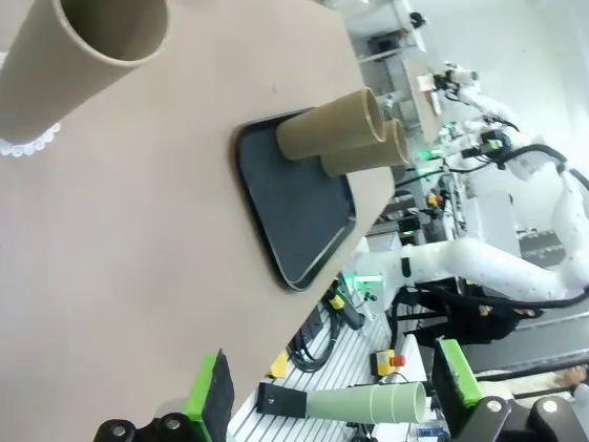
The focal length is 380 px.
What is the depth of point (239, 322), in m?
0.443
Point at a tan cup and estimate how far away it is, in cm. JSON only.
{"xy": [349, 123], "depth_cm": 53.1}
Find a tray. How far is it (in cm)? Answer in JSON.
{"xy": [301, 207], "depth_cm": 63.1}
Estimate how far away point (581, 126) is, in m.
3.906
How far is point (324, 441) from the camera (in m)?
0.808
